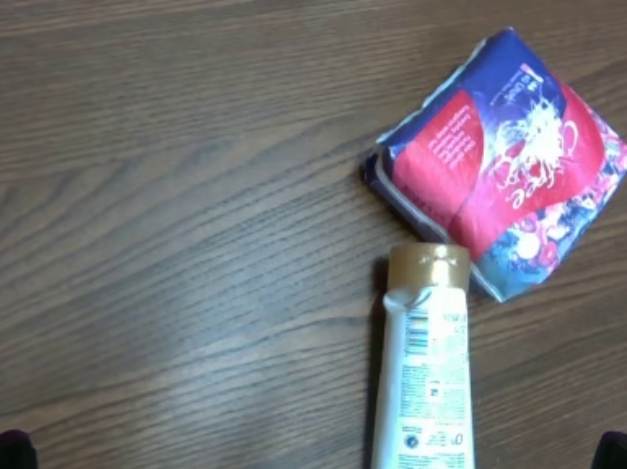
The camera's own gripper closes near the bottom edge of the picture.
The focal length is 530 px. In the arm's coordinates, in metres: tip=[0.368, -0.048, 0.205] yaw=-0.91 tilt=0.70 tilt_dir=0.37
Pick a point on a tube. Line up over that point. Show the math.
Tube: at (424, 420)
Where the gripper would land: (211, 410)
Offset right in the image ≈ 0.116 m
Offset up in the image ≈ -0.004 m
Image right, in the arm's axes = (cos(yaw), sin(yaw)) = (cos(-0.91), sin(-0.91)) = (0.614, -0.790)
Image up, in the arm's axes = (-sin(yaw), cos(yaw)) = (0.790, 0.614)
Move = offset right × image right + offset up × image up = 0.116 × (0.614, -0.790) + (-0.004) × (0.790, 0.614) = (0.068, -0.094) m
Target = tip + move = (0.368, -0.048) + (0.068, -0.094) = (0.436, -0.142) m
Length of the move = √(0.068² + (-0.094)²) = 0.116 m
Lined up already (within 0.02 m)? 0.116 ≥ 0.02, so no
